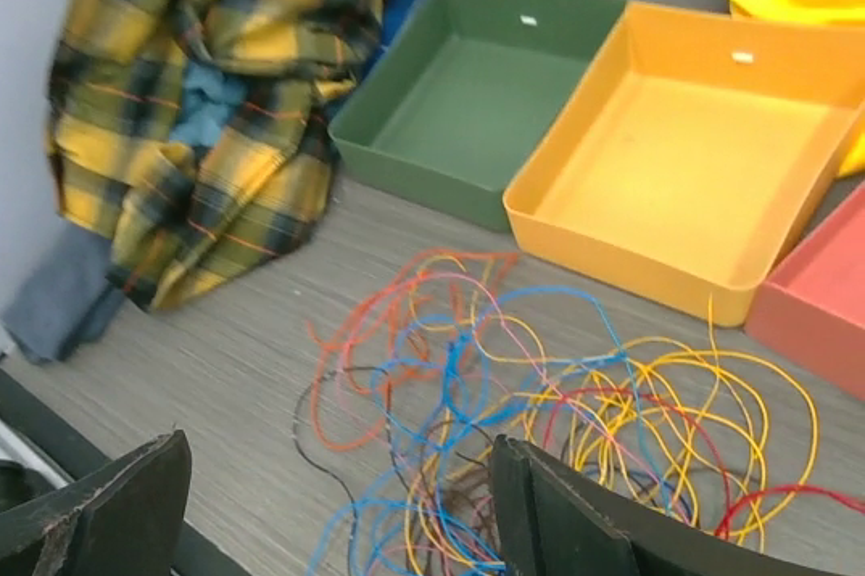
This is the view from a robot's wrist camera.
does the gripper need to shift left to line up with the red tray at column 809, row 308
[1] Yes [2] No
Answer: 2
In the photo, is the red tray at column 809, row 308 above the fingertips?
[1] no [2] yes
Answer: 2
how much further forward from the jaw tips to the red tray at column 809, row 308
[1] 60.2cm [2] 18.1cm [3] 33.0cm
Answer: 2
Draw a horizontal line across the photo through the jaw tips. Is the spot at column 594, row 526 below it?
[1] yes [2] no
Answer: 1
